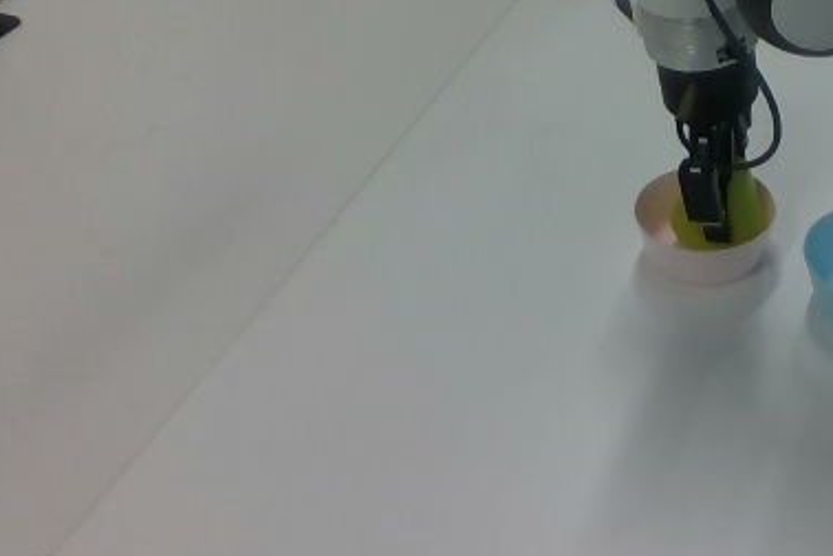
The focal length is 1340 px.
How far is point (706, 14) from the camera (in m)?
0.926
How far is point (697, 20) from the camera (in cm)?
92.6
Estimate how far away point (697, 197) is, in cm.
100.8
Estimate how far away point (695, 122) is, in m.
0.997
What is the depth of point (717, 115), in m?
0.990
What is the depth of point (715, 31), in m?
0.934
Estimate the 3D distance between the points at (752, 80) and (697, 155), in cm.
6.9
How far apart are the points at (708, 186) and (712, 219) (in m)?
0.038
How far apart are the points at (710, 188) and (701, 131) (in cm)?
4.3
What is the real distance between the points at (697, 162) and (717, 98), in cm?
5.2
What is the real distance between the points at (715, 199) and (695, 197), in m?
0.015
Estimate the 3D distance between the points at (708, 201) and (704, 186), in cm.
1.7
